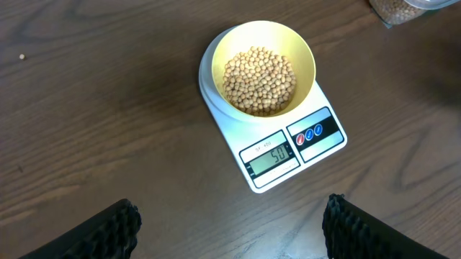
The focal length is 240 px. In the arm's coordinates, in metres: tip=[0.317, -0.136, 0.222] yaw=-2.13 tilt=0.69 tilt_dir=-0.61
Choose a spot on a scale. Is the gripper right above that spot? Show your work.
Scale: pixel (238, 137)
Where the gripper would land: (224, 193)
Gap right in the image: about 0.017 m
Gap up in the image: about 0.073 m
Image right, in the arm's axes = (cos(yaw), sin(yaw)) = (cos(-2.13), sin(-2.13)) = (-0.531, -0.848)
Image up, in the arm's axes = (-sin(yaw), cos(yaw)) = (0.848, -0.531)
Move = gap right * image right + gap up * image up = 0.017 * (-0.531, -0.848) + 0.073 * (0.848, -0.531) = (0.053, -0.053) m
Target = tip + move = (0.317, -0.136) + (0.053, -0.053) = (0.370, -0.189) m
Length of the move = sqrt(0.053^2 + (-0.053)^2) = 0.075 m
Lined up (within 0.02 m)? 0.075 >= 0.02, so no
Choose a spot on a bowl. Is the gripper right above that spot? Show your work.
Bowl: pixel (306, 61)
Where the gripper would land: (224, 193)
Gap right in the image: about 0.096 m
Gap up in the image: about 0.156 m
Image right, in the arm's axes = (cos(yaw), sin(yaw)) = (cos(-2.13), sin(-2.13)) = (-0.531, -0.848)
Image up, in the arm's axes = (-sin(yaw), cos(yaw)) = (0.848, -0.531)
Move = gap right * image right + gap up * image up = 0.096 * (-0.531, -0.848) + 0.156 * (0.848, -0.531) = (0.081, -0.164) m
Target = tip + move = (0.317, -0.136) + (0.081, -0.164) = (0.398, -0.300) m
Length of the move = sqrt(0.081^2 + (-0.164)^2) = 0.183 m
Lined up (within 0.02 m)? 0.183 >= 0.02, so no
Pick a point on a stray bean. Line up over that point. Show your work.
Stray bean: pixel (23, 55)
Where the gripper would land: (224, 193)
Gap right in the image: about -0.301 m
Gap up in the image: about 0.195 m
Image right, in the arm's axes = (cos(yaw), sin(yaw)) = (cos(-2.13), sin(-2.13)) = (-0.531, -0.848)
Image up, in the arm's axes = (-sin(yaw), cos(yaw)) = (0.848, -0.531)
Move = gap right * image right + gap up * image up = -0.301 * (-0.531, -0.848) + 0.195 * (0.848, -0.531) = (0.325, 0.152) m
Target = tip + move = (0.317, -0.136) + (0.325, 0.152) = (0.642, 0.016) m
Length of the move = sqrt(0.325^2 + 0.152^2) = 0.359 m
Already lined up (within 0.02 m)? 0.359 >= 0.02, so no
